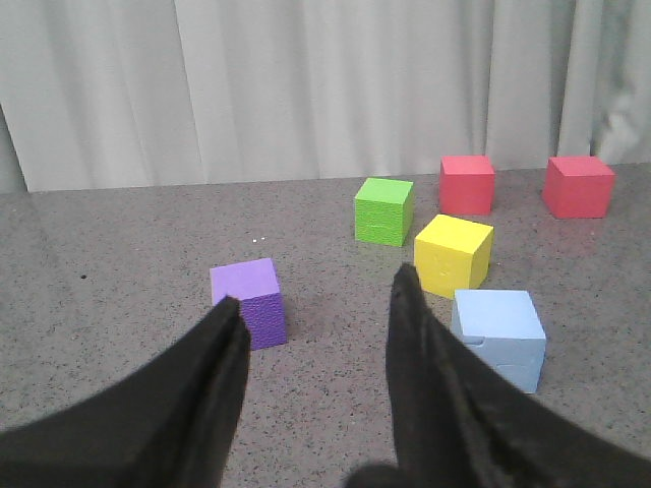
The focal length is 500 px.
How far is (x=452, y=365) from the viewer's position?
89mm

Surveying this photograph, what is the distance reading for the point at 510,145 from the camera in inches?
29.73

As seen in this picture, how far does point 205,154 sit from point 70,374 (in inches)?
15.99

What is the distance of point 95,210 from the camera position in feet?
2.433

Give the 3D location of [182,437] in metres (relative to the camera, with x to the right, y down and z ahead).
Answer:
(-0.022, 0.032, 0.075)

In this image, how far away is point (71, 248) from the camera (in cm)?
64.9

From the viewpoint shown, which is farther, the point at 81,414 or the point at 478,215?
the point at 478,215

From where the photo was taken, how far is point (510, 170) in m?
0.775

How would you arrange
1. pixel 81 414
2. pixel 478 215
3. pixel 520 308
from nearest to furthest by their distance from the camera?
pixel 81 414 → pixel 520 308 → pixel 478 215

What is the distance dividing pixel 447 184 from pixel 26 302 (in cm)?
51.2

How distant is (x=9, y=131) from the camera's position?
77.0 centimetres

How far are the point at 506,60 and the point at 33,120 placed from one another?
2.285ft

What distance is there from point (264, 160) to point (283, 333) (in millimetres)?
378

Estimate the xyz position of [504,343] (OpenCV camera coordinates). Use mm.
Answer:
(136, 93, 383)

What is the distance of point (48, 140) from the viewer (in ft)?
2.546

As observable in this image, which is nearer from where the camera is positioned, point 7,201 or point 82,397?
point 82,397

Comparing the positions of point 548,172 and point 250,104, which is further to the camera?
point 250,104

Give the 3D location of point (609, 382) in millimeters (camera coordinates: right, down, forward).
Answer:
(231, 132, 411)

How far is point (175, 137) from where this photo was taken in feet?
2.512

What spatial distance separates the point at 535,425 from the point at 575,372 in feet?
1.331

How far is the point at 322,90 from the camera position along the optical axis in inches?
28.75

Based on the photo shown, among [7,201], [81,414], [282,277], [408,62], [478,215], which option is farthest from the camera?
[7,201]
